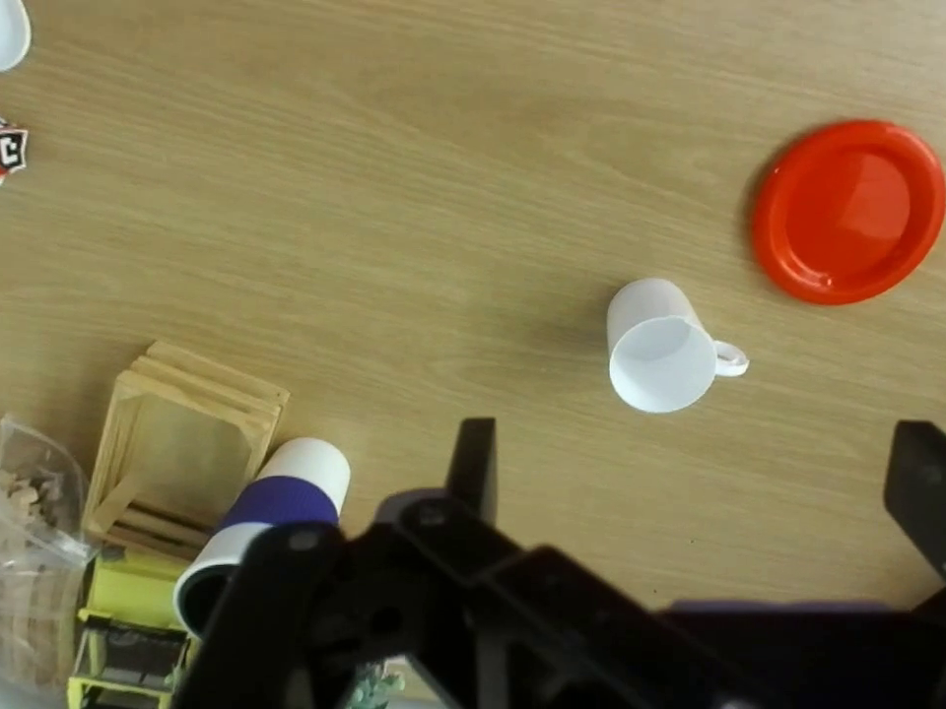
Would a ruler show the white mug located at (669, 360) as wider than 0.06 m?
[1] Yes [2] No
[1]
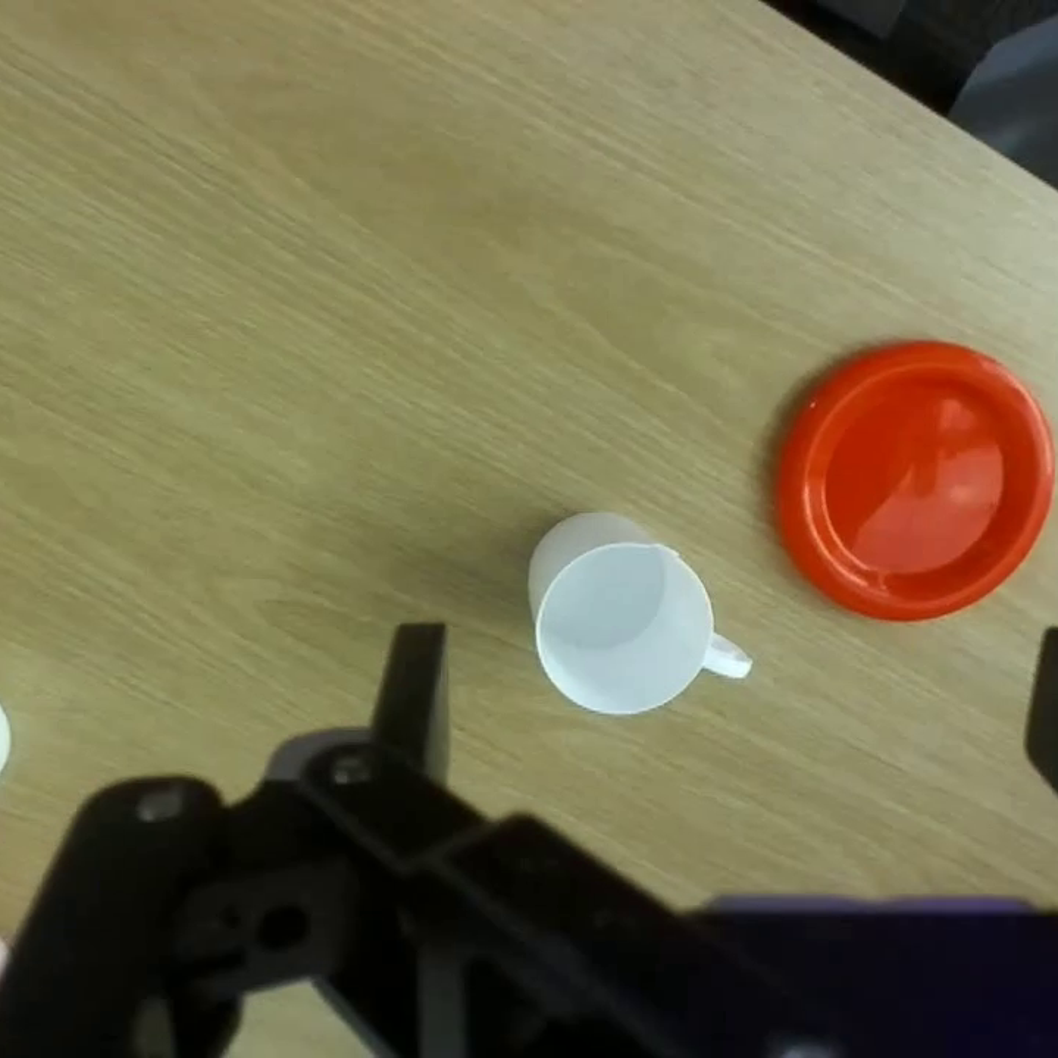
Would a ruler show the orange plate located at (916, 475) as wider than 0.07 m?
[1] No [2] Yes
[2]
